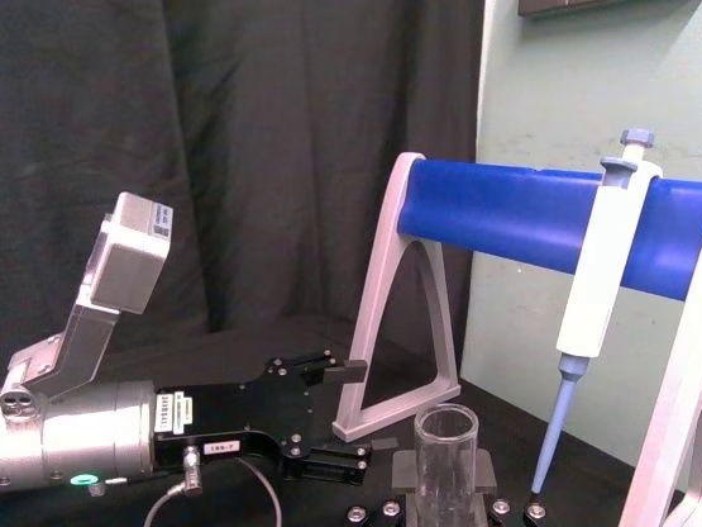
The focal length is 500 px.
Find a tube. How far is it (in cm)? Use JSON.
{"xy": [448, 425], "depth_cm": 14.1}
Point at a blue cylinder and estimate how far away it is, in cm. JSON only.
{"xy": [519, 214], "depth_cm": 37.2}
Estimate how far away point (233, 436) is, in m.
0.31
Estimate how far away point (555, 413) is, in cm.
32.5
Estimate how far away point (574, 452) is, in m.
0.50
